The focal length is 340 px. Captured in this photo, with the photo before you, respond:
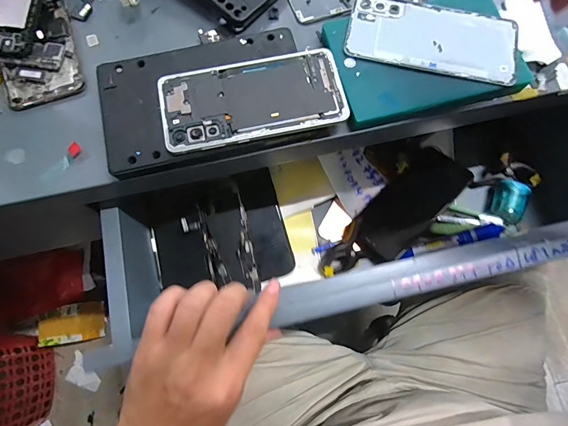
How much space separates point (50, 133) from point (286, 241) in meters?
0.27

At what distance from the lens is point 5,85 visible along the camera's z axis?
310 millimetres

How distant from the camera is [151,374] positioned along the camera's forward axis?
0.819ft

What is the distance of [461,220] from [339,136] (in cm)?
23.0

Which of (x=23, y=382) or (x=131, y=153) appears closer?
(x=131, y=153)

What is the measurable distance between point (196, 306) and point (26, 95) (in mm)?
252

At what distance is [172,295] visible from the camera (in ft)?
0.90

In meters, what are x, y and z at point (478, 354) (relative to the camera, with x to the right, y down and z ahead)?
(0.257, 0.188, 0.450)

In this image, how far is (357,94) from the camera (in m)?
0.30

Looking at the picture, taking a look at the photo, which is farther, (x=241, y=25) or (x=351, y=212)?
(x=351, y=212)

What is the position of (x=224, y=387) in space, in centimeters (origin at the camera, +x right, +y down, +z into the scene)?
(-4.2, 12.4, 24.2)

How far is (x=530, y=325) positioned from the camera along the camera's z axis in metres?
0.45

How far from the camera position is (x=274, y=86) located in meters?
0.29

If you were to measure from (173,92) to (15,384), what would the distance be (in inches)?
32.21

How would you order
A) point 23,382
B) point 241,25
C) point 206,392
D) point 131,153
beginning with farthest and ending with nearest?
point 23,382, point 241,25, point 131,153, point 206,392

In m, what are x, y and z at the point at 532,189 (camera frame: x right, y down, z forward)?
(0.328, -0.031, 0.450)

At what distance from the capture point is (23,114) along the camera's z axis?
12.07 inches

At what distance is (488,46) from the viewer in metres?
0.31

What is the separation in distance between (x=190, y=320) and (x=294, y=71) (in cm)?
22.2

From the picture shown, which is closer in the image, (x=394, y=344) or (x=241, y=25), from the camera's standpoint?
(x=241, y=25)

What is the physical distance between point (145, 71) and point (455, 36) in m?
0.28

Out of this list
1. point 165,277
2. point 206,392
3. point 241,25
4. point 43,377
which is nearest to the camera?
point 206,392

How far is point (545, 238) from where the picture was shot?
14.60 inches
